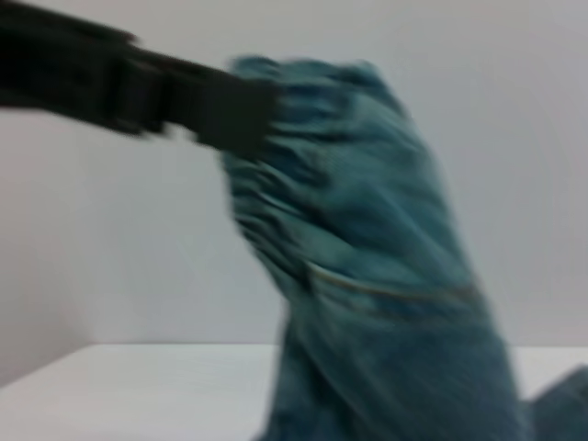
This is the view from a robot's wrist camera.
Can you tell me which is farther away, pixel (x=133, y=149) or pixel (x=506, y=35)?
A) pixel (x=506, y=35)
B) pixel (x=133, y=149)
B
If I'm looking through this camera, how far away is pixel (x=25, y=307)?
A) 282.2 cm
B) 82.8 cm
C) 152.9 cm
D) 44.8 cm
B
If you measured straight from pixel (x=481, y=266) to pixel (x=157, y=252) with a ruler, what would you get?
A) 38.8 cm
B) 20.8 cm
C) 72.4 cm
A
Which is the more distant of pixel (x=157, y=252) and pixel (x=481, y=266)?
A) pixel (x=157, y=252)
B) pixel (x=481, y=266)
A
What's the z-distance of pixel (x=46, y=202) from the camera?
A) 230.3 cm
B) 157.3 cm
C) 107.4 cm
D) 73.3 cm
D
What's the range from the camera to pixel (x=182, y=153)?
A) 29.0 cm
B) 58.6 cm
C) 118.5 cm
B
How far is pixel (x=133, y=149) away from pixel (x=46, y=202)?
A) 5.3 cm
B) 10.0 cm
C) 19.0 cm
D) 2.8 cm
C
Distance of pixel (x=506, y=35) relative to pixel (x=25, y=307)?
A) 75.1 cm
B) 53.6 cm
A
